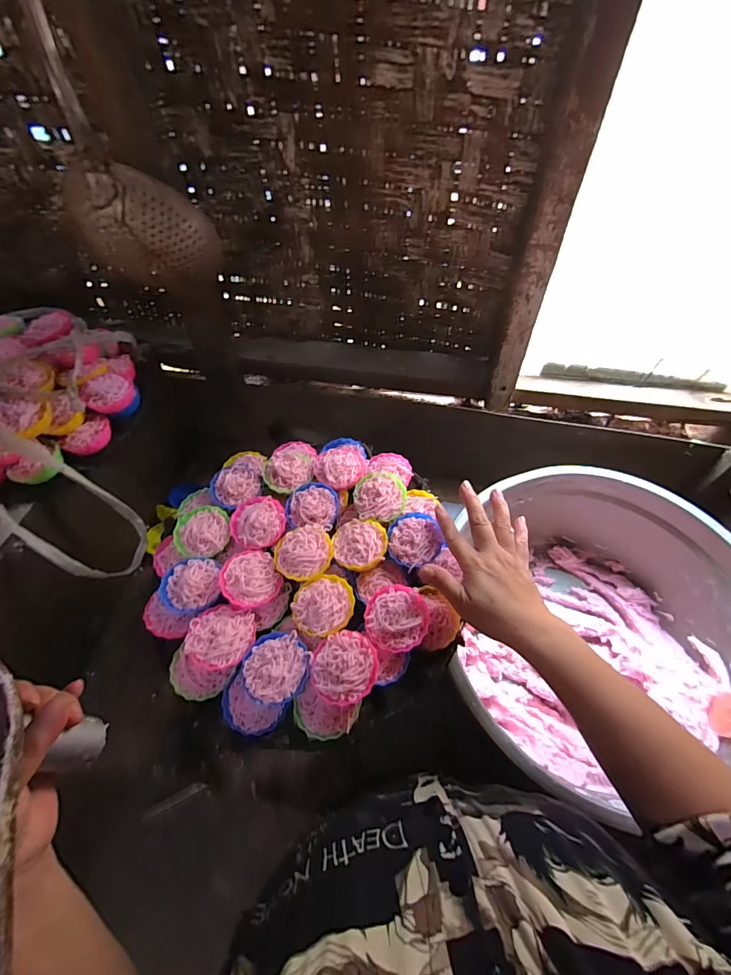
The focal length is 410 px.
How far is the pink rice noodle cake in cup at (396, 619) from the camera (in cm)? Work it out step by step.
Opposite edges: (396, 584), (396, 653)
Actual size ≈ 6.7 cm
Size in the image = 653 - 584 = 69 px
Distance = focal length · actual size / size in the image = 410 · 6.7 / 69 = 39.8 cm
